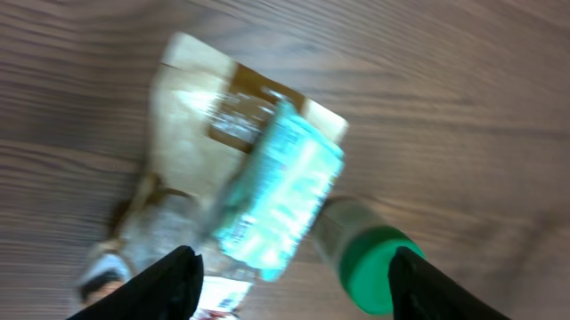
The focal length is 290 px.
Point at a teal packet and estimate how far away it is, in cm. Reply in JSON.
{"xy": [286, 180], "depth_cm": 22.0}
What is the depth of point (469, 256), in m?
0.362
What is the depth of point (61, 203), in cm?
21.8
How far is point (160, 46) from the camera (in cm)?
20.7
